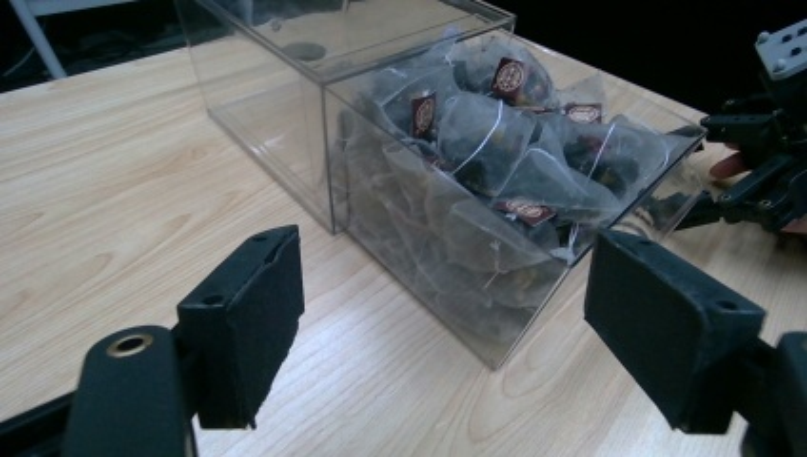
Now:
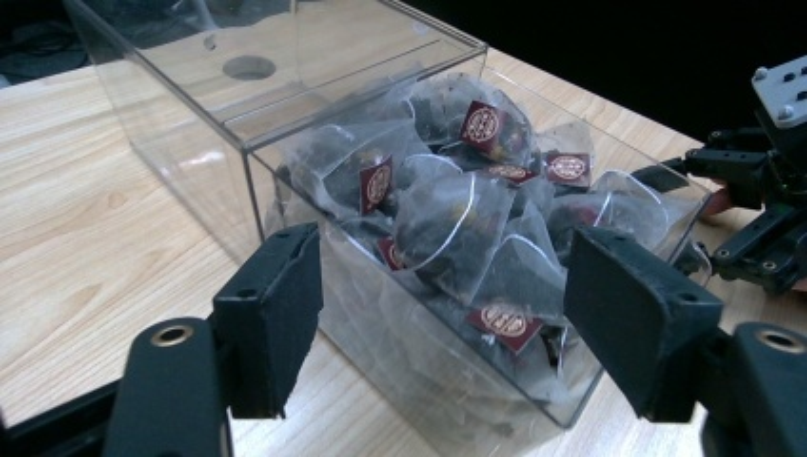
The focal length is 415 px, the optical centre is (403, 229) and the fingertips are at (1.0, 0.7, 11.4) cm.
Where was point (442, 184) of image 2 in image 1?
[475, 112]
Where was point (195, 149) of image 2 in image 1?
[268, 109]
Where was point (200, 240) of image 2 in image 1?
[268, 185]
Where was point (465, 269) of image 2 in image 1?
[493, 172]
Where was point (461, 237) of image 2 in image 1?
[491, 148]
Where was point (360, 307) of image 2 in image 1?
[407, 215]
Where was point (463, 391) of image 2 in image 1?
[492, 272]
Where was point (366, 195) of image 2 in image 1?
[415, 121]
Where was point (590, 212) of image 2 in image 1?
[598, 140]
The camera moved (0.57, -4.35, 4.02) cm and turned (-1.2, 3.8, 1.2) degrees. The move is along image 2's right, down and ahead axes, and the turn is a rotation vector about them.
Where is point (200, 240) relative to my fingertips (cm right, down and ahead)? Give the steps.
Match in image 1: (268, 185)
Lens distortion: small
Corrected for the turn = (268, 185) rotated by (1.2, -3.8, -1.2) degrees = (235, 178)
Parallax in y = 178 - 240 = -62 px
Pixels from centre = 178 - 229 = -51 px
Depth = (focal length · move down - pixels from centre · move ahead) / parallax = (415 · (-4.35) - (-51) · 4.02) / (-62) = (-1805.25 - (-205.02)) / (-62) = -1600.23 / (-62) = 25.8 cm
Right of the camera = (x - centre x) · depth / focal length = (200 - 403) · 25.8 / 415 = -12.6 cm
Down from the camera = (y - centre y) · depth / focal length = (240 - 229) · 25.8 / 415 = 0.7 cm
From the fingertips = (right, down, depth) - fingertips = (-12.6, 0.7, 25.8) - (1.0, 0.7, 11.4) = (-13.6, 0.0, 14.4) cm
Between the fingers? no
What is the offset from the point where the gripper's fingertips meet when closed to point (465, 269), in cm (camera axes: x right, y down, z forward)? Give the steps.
Match in image 1: (493, 172)
Lens distortion: small
Corrected for the turn = (493, 172) rotated by (1.2, -3.8, -1.2) degrees = (463, 162)
Parallax in y = 162 - 269 = -107 px
Pixels from centre = 162 - 229 = -67 px
Depth = (focal length · move down - pixels from centre · move ahead) / parallax = (415 · (-4.35) - (-67) · 4.02) / (-107) = (-1805.25 - (-269.34)) / (-107) = -1535.91 / (-107) = 14.4 cm
Right of the camera = (x - centre x) · depth / focal length = (465 - 403) · 14.4 / 415 = 2.2 cm
Down from the camera = (y - centre y) · depth / focal length = (269 - 229) · 14.4 / 415 = 1.4 cm
From the fingertips = (right, down, depth) - fingertips = (2.2, 1.4, 14.4) - (1.0, 0.7, 11.4) = (1.2, 0.7, 3.0) cm
Between the fingers? no
